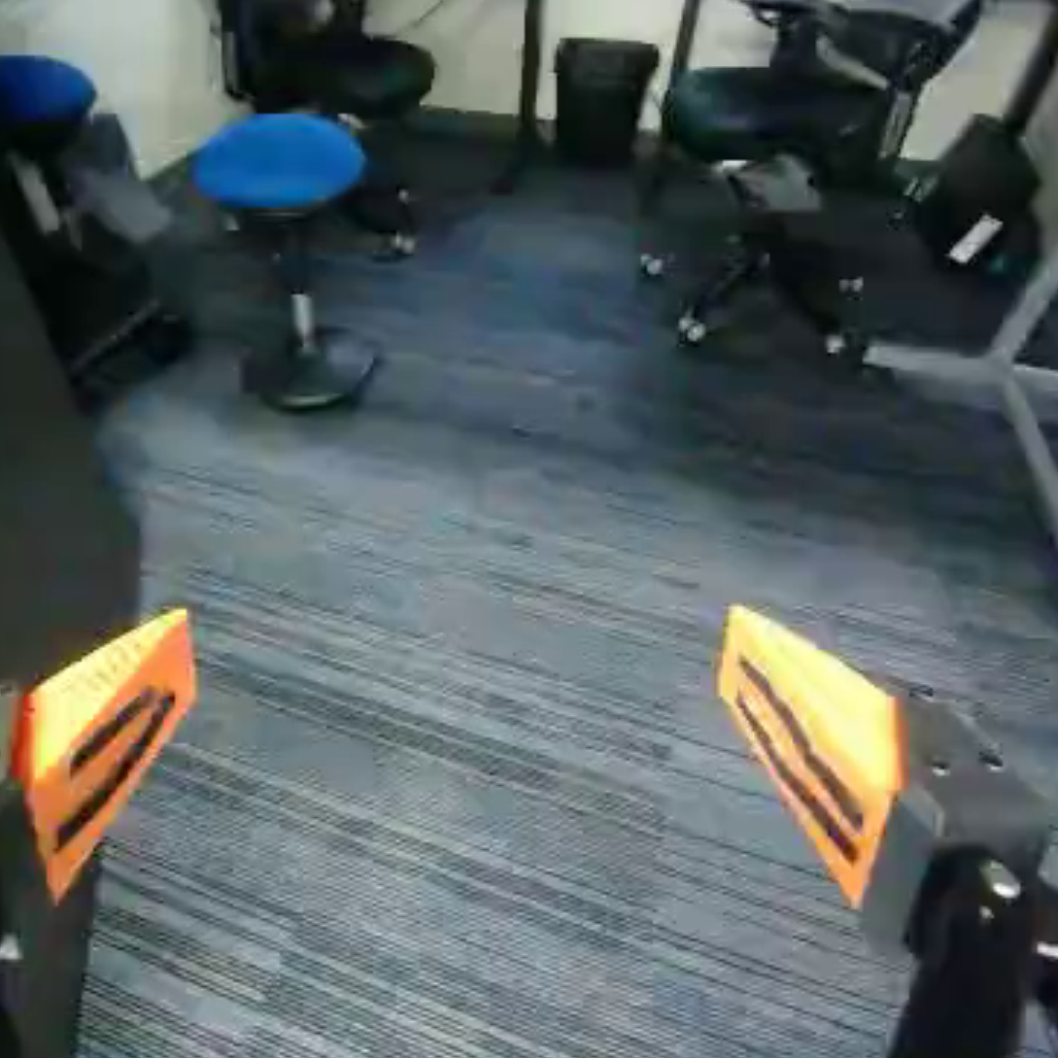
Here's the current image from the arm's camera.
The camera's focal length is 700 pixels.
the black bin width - 0.3 meters
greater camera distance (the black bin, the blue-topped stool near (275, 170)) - The black bin
